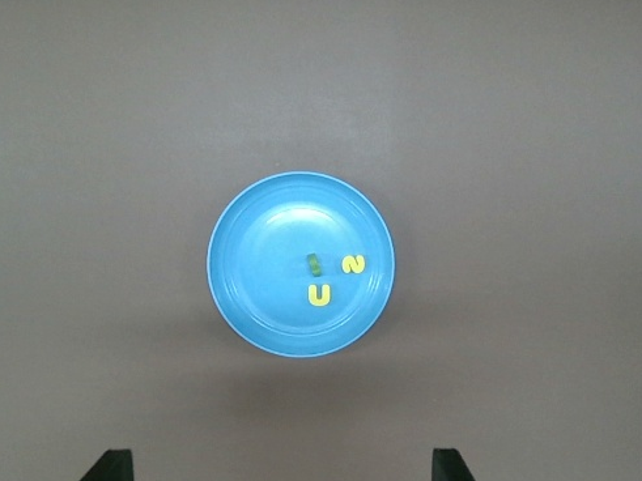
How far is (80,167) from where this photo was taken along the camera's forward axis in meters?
0.541

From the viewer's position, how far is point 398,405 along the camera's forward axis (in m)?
0.568

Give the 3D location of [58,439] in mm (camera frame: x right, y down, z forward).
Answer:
(-299, 227, 558)

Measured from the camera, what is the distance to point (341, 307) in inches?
21.78

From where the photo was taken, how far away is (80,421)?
55.7cm

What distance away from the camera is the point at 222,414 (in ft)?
1.844

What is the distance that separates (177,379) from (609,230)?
0.511 metres

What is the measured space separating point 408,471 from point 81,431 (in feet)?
1.237

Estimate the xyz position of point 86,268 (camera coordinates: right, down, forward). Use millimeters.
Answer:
(-255, 31, 548)

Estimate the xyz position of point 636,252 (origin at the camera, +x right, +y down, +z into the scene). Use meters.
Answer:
(0.353, 0.014, 0.566)

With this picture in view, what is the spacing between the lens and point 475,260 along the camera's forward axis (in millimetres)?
561

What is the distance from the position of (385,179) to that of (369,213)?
4.5 centimetres

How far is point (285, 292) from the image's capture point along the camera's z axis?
1.807ft

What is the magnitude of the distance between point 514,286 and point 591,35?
0.279 meters

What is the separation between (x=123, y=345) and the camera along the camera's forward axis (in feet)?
1.817

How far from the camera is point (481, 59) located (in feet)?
1.796

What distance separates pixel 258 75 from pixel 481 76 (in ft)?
0.778

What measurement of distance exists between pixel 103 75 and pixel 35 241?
19.2 cm
